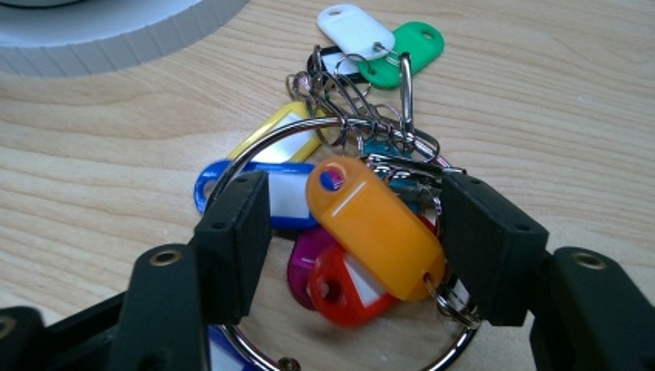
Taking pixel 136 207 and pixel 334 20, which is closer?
pixel 136 207

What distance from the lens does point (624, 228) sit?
0.114 metres

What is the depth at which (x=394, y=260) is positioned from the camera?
8.8 centimetres

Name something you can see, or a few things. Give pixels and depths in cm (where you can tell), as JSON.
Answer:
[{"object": "orange tag", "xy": [374, 232], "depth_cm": 8.9}, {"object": "big metal ring", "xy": [261, 144]}]

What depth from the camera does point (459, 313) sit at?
0.303ft

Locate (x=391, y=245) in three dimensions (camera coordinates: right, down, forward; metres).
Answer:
(0.017, 0.016, 0.088)

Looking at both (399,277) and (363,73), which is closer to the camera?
(399,277)

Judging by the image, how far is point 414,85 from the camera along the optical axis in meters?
0.142

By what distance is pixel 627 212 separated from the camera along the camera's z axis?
0.383 ft

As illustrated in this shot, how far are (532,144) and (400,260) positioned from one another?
0.081 metres

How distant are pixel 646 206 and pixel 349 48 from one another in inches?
4.92

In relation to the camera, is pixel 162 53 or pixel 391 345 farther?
pixel 162 53

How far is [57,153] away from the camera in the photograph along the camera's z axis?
125mm

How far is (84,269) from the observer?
0.106 metres

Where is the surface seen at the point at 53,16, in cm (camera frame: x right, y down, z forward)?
(-11.4, -7.1, 13.9)

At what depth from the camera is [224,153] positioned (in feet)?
0.413

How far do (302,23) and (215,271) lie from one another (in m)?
0.133

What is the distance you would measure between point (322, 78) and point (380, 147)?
0.042 metres
